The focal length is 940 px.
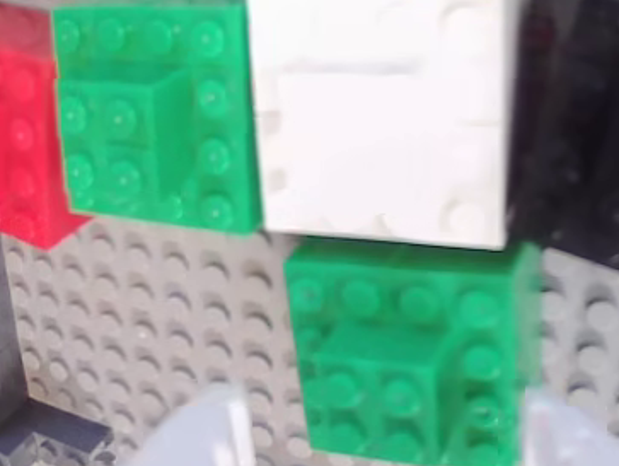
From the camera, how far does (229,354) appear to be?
0.549 feet

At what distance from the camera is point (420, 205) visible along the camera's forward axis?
0.113 metres

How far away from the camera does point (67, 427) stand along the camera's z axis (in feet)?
0.627

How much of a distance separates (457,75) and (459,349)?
0.121 feet

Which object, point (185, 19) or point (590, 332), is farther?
point (590, 332)

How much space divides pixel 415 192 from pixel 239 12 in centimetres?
3.1

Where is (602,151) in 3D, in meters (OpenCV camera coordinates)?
(0.033, -0.009, 0.103)

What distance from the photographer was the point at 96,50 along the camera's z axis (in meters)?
0.123

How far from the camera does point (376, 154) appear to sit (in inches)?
4.44

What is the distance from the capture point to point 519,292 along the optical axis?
0.119m

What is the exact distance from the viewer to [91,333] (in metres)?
0.182

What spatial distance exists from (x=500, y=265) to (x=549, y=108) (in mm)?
22

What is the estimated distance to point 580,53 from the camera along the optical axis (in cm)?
10.1

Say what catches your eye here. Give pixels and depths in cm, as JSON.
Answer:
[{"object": "green brick", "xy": [406, 357], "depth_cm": 11.5}, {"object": "white brick", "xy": [381, 110], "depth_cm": 11.0}]

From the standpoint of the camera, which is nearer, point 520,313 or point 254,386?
point 520,313

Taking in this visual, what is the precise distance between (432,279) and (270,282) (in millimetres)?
46

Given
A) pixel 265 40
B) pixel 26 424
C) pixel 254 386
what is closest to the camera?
pixel 265 40

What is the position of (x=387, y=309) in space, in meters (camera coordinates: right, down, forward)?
(0.010, 0.010, 0.122)
